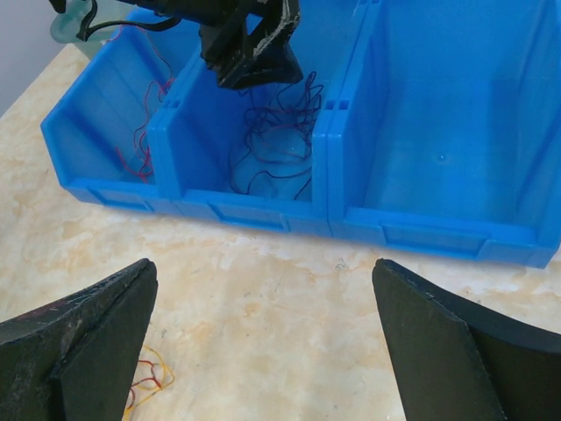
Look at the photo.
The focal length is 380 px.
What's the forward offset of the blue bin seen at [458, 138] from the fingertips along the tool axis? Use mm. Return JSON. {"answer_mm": 213}
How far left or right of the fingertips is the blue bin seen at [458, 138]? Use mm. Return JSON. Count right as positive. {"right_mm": 182}
